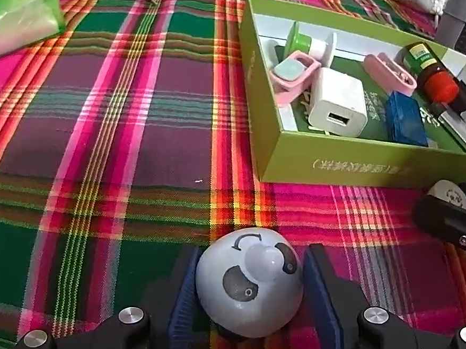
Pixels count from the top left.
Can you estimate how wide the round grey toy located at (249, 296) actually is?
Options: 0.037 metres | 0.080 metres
0.037 metres
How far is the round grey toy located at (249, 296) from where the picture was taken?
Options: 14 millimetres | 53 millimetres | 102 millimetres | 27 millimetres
102 millimetres
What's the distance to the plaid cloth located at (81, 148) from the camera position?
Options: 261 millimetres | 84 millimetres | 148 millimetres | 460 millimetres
148 millimetres
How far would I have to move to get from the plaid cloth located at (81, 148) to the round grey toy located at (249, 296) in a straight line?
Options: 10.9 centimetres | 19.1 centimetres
10.9 centimetres
